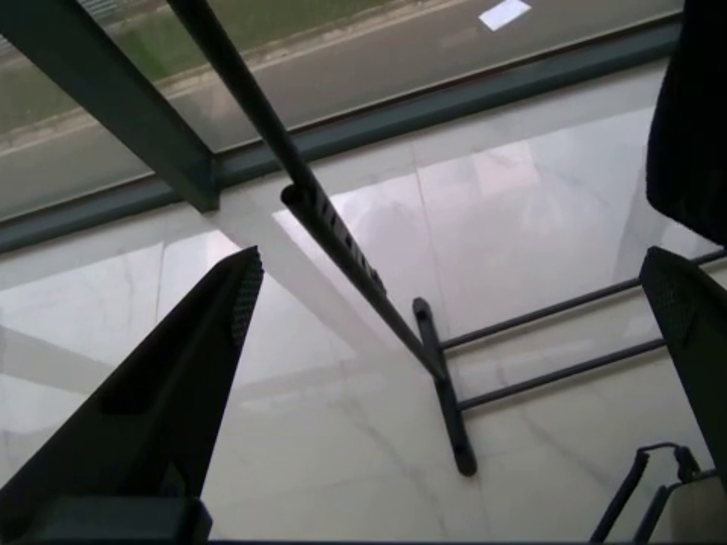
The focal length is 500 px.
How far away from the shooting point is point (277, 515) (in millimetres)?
1051

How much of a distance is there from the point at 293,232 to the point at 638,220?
86.4 centimetres

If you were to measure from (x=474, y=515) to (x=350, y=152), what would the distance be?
38.51 inches

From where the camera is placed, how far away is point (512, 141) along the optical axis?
1278 mm

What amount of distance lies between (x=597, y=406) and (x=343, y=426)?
0.534 meters

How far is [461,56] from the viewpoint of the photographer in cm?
128.1

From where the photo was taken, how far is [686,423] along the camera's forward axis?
2.908ft

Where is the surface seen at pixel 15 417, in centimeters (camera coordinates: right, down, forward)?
(-90.4, 37.9, 136.8)

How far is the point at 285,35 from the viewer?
1178 millimetres

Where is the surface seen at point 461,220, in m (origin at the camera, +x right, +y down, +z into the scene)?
(0.243, -0.130, 1.227)

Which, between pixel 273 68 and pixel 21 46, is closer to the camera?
pixel 21 46

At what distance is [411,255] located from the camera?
1.227 meters

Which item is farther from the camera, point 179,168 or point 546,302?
point 179,168

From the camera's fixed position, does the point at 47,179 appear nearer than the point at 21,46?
No

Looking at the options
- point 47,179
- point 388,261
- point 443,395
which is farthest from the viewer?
point 47,179

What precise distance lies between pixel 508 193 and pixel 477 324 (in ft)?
1.163

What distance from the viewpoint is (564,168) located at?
3.937 ft

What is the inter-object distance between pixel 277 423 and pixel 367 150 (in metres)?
0.763

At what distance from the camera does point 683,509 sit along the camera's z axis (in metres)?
0.652

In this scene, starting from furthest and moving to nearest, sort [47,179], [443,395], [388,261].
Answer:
[47,179] > [388,261] > [443,395]

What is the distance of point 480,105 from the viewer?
1.328 meters

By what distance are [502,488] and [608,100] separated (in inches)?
39.10

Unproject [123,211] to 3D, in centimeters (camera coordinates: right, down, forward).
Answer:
(-71.9, -18.4, 155.3)
